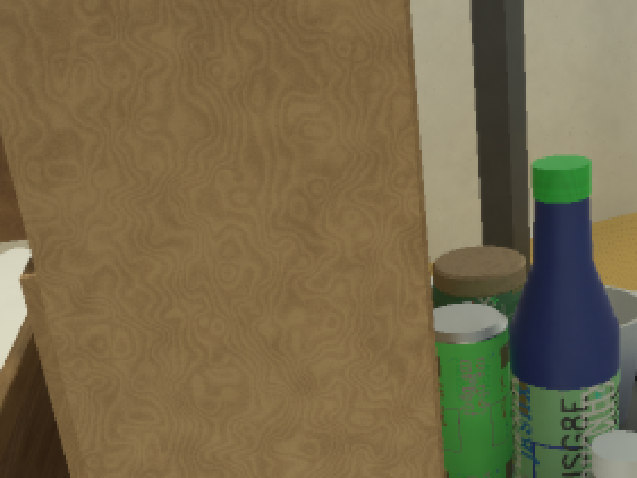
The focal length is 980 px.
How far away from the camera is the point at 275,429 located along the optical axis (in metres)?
0.420

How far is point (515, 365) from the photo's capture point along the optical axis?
0.529m

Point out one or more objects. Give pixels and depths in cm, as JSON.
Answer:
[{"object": "can", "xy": [474, 413], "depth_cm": 56.2}, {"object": "bottle", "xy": [561, 361], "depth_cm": 50.6}]

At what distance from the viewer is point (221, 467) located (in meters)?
0.423

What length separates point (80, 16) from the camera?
363mm

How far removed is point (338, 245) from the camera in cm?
39.8

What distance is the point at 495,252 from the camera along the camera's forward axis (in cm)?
66.5

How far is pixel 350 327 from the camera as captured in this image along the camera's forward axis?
0.409 meters

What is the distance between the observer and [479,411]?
561 millimetres
